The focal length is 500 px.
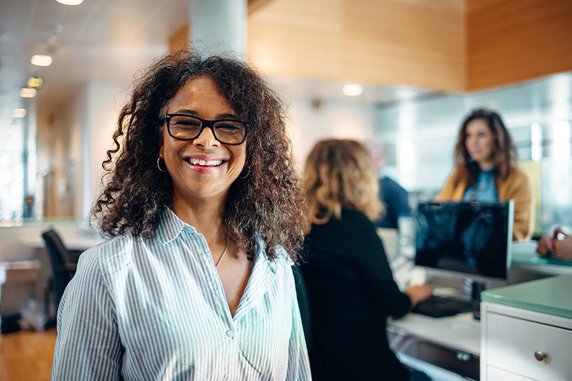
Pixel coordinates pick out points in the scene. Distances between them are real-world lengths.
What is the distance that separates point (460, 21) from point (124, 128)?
4931 millimetres

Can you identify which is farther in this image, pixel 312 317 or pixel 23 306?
pixel 23 306

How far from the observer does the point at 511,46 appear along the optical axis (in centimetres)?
486

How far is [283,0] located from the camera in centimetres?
416

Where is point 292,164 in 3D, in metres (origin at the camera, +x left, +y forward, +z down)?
(-0.02, 1.38, -0.07)

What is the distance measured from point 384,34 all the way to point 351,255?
3502mm

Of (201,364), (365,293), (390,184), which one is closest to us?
(201,364)

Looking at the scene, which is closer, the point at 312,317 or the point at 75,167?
the point at 312,317

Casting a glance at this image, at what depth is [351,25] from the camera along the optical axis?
4.59m

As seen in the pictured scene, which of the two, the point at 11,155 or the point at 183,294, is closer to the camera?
the point at 183,294

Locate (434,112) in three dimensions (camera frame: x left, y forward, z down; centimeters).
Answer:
(-180, 606, -95)

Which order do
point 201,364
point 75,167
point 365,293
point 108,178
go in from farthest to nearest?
point 75,167 > point 365,293 > point 108,178 > point 201,364

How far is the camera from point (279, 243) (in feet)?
4.30

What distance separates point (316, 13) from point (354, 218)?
2922 mm

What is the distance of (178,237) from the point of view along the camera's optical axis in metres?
1.11

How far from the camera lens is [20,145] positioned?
5.31 meters

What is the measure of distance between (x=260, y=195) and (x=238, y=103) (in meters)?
0.25

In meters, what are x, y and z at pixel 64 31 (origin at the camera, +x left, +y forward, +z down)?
(1.80, 4.06, -1.29)

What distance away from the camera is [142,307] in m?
1.00

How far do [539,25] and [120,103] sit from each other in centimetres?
438

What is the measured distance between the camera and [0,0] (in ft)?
11.2

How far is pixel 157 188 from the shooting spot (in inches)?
45.3

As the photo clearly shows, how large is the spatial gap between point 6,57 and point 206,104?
4.26 m
